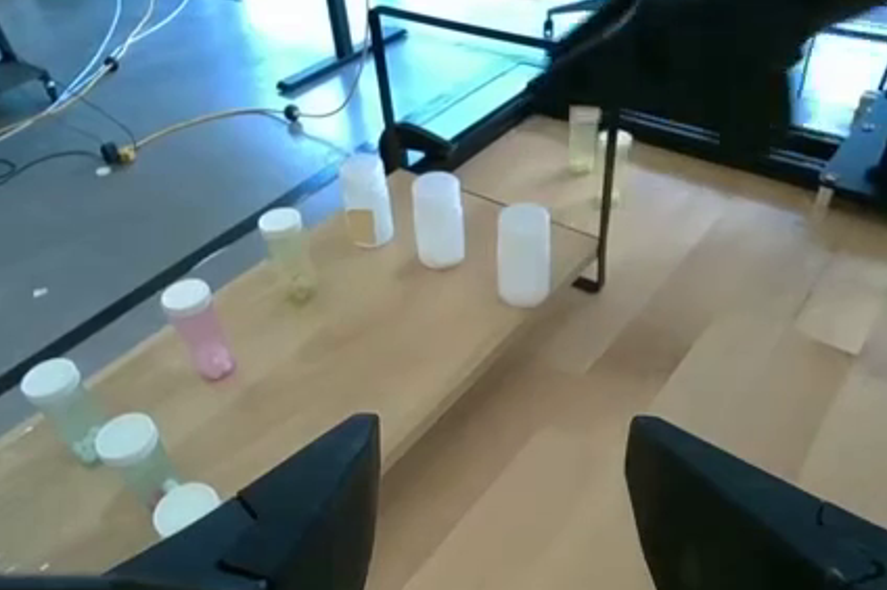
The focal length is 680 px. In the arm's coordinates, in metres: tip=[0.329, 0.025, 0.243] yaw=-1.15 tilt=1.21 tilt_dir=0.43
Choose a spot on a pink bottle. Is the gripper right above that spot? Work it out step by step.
Pink bottle: at (187, 300)
Where the gripper would land: below the picture
Error right in the picture ≈ -0.155 m
Error up in the picture ≈ 0.231 m
Picture right, in the arm's axes = (cos(yaw), sin(yaw)) = (cos(-1.15), sin(-1.15)) = (0.408, -0.913)
Picture up, in the arm's axes = (-sin(yaw), cos(yaw)) = (0.913, 0.408)
Move = error right × picture right + error up × picture up = -0.155 × (0.408, -0.913) + 0.231 × (0.913, 0.408) = (0.148, 0.236) m
Target = tip + move = (0.329, 0.025) + (0.148, 0.236) = (0.477, 0.261) m
Distance to move = √(0.148² + 0.236²) = 0.279 m
Lined up (within 0.02 m)? 0.279 ≥ 0.02, so no
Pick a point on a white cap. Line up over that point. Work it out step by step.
White cap: at (191, 496)
Where the gripper would land: below the picture
Error right in the picture ≈ -0.118 m
Error up in the picture ≈ 0.100 m
Picture right, in the arm's axes = (cos(yaw), sin(yaw)) = (cos(-1.15), sin(-1.15)) = (0.408, -0.913)
Picture up, in the arm's axes = (-sin(yaw), cos(yaw)) = (0.913, 0.408)
Move = error right × picture right + error up × picture up = -0.118 × (0.408, -0.913) + 0.100 × (0.913, 0.408) = (0.043, 0.149) m
Target = tip + move = (0.329, 0.025) + (0.043, 0.149) = (0.372, 0.174) m
Distance to move = √(0.043² + 0.149²) = 0.155 m
Lined up to begin with (within 0.02 m)? 0.155 ≥ 0.02, so no
